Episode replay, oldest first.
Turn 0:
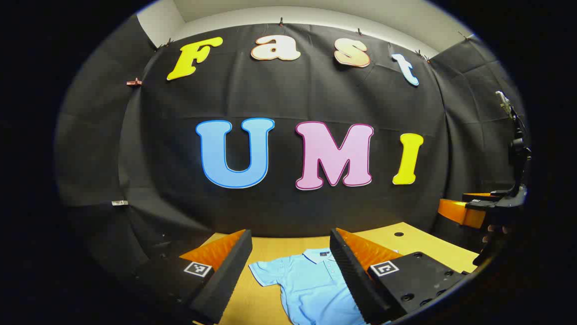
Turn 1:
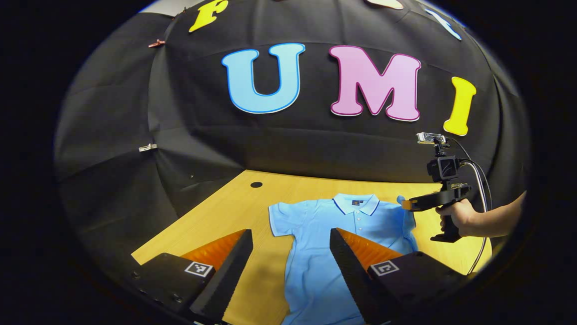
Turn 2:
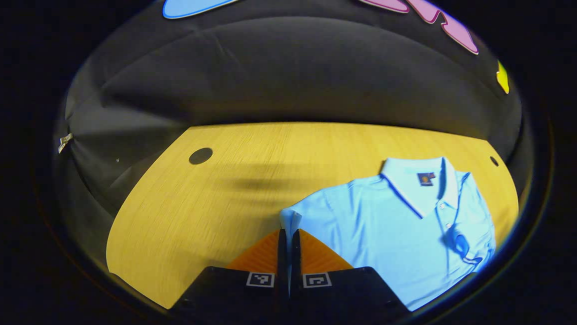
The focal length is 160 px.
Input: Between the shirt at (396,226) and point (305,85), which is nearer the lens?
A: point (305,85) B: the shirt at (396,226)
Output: B
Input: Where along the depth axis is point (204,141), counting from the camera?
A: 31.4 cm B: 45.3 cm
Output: A
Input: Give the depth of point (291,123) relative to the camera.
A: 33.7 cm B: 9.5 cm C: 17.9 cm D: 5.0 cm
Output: A
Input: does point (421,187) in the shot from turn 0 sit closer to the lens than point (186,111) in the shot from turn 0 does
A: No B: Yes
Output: A
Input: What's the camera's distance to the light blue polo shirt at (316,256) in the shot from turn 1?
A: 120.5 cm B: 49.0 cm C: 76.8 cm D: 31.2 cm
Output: D
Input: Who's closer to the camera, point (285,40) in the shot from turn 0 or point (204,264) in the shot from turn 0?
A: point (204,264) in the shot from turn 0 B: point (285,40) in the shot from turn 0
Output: A
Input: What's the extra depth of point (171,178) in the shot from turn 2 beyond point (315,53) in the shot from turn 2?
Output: 3.1 cm
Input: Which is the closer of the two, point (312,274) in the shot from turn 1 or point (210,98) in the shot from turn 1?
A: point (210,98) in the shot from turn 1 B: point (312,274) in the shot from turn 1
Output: B
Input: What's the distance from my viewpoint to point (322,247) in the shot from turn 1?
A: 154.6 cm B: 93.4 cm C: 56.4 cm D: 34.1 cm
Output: D
